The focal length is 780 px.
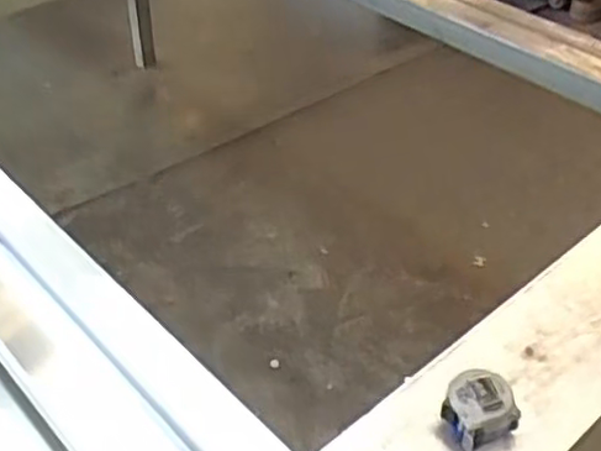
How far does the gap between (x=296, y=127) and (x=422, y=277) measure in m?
0.53

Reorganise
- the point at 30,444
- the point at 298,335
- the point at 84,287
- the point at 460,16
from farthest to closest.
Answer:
the point at 298,335, the point at 460,16, the point at 84,287, the point at 30,444

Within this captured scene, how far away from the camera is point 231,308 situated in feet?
5.70

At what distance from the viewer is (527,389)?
76.7cm

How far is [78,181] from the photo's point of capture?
192.3cm

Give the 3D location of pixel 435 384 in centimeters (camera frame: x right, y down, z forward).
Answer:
(13.1, 15.3, 77.3)

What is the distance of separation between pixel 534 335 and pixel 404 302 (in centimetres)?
90.3

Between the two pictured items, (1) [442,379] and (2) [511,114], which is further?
(2) [511,114]

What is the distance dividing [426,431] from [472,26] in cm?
96.7

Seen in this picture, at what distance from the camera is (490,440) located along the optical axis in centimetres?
72.4

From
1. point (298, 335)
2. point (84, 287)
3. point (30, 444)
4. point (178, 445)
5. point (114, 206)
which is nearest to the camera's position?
point (178, 445)

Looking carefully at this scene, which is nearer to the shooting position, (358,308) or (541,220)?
(358,308)

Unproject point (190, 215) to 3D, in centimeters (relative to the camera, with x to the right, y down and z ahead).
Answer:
(-26.1, -2.6, 186.7)

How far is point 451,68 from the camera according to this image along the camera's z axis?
2.18 metres

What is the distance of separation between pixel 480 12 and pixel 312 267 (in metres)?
0.66

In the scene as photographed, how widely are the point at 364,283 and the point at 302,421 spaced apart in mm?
405

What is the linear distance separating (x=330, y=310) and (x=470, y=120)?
2.264 feet

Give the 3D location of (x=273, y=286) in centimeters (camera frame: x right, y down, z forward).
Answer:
(-6.0, 13.2, 175.8)

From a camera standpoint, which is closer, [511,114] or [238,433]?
[238,433]

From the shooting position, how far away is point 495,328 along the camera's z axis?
0.83 m

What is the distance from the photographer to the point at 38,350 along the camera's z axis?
772 millimetres

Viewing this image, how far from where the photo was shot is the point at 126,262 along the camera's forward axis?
179.3 cm

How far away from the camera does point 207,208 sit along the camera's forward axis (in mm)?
1868
